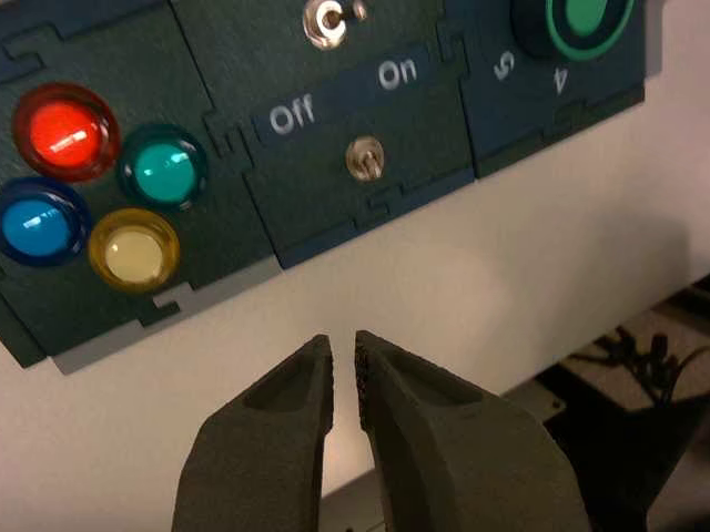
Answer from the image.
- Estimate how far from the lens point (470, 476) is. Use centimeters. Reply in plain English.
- From the viewpoint of this photo, point (470, 476) is 7.1 cm away.
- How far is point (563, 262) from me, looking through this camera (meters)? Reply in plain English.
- From where the picture was taken, point (563, 262) is about 0.391 m away.
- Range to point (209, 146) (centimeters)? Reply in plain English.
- Relative to the camera, point (209, 146) sits at a depth of 17.6 cm.
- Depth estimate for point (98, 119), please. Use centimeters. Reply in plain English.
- From the lens, point (98, 119) is about 15.3 cm away.
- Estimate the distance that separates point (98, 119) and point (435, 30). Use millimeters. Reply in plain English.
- The actual distance between point (98, 119) and point (435, 30) is close to 134 mm.
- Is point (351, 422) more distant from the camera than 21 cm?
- yes
